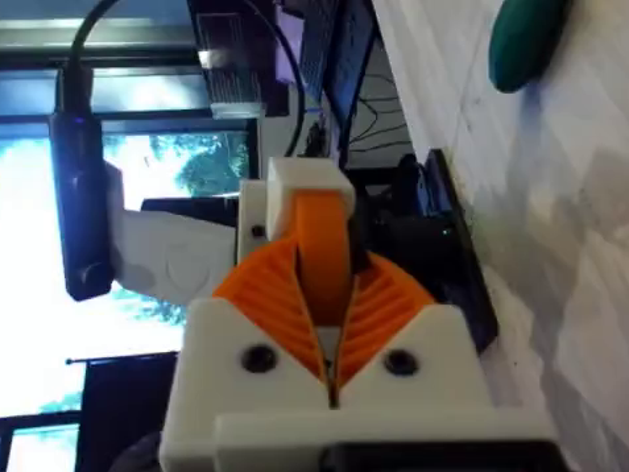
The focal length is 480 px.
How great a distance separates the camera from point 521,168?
1.084ft

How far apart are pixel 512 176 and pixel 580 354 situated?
131 millimetres

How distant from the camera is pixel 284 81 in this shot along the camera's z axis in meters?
1.956

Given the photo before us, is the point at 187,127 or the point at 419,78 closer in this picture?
the point at 419,78

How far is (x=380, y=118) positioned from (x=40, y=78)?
98.83 inches

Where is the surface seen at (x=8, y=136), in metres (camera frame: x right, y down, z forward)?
(-2.003, -0.654, 3.185)

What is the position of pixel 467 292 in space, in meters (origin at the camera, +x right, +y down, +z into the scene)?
(0.131, 0.048, 0.411)

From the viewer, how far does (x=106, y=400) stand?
1673 millimetres

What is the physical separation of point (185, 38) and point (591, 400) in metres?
3.626

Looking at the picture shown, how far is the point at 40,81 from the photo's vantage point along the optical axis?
11.241 feet

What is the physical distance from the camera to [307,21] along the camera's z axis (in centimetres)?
111.6

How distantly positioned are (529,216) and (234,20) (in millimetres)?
1799

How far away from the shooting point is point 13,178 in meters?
3.019

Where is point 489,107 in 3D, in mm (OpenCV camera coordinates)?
(137, -101, 373)

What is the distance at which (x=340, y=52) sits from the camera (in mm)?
1047

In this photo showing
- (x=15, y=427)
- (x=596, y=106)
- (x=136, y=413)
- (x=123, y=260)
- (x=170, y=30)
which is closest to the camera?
(x=596, y=106)

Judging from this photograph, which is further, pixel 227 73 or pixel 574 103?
pixel 227 73

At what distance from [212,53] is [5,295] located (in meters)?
1.718

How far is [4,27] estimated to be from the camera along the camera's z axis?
131.91 inches

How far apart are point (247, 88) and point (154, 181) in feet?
5.032

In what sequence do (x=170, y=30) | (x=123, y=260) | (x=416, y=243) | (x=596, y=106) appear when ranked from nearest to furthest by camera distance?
(x=596, y=106), (x=123, y=260), (x=416, y=243), (x=170, y=30)

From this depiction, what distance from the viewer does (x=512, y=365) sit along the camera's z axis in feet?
1.190

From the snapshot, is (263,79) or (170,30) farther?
(170,30)
